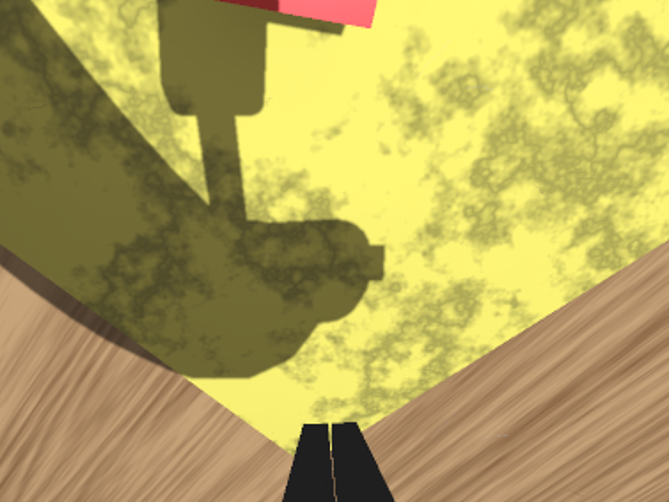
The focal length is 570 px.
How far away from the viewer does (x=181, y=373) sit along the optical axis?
0.963ft

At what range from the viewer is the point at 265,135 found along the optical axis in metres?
0.23

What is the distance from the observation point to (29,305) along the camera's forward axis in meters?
0.26

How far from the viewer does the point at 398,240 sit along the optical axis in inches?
10.50

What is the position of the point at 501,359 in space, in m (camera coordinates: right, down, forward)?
(0.088, 0.058, 0.310)

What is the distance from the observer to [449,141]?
245mm

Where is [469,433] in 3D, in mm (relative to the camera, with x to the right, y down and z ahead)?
(78, 108, 337)

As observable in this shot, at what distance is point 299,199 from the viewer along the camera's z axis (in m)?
0.25

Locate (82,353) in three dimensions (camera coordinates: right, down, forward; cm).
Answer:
(-13.0, 5.3, 28.1)

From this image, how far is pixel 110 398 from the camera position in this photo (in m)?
0.30

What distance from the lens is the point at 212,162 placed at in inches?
9.39

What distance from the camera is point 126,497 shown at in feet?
1.11
